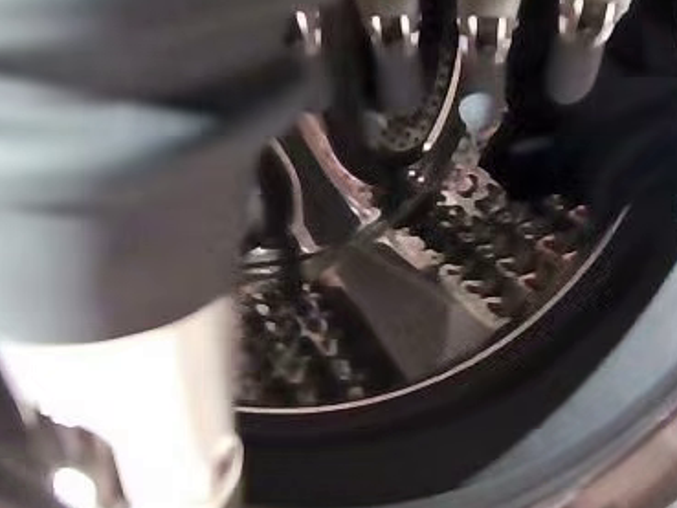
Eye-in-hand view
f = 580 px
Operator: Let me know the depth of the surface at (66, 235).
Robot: approximately 64 mm
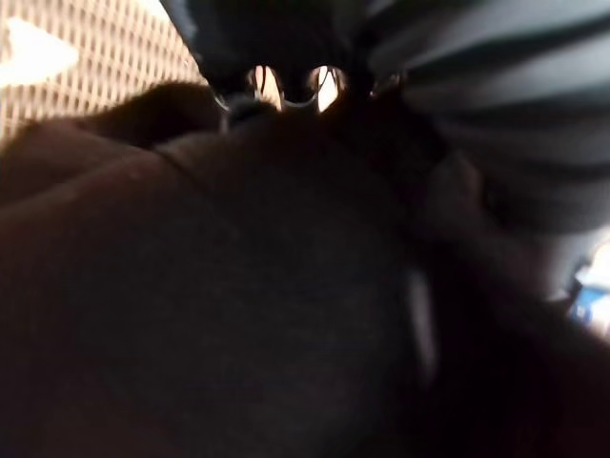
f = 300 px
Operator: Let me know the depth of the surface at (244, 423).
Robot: approximately 66 mm
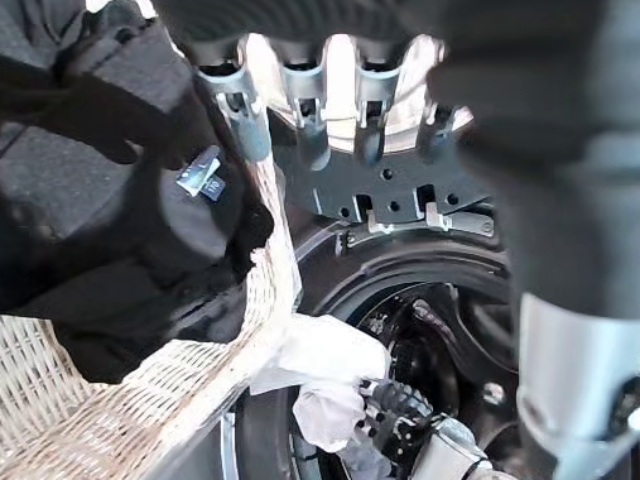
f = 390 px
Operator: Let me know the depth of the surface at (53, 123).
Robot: approximately 183 mm
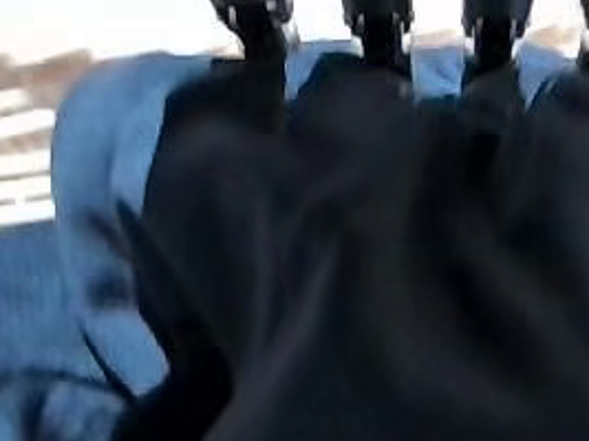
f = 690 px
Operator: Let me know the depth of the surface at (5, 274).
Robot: approximately 137 mm
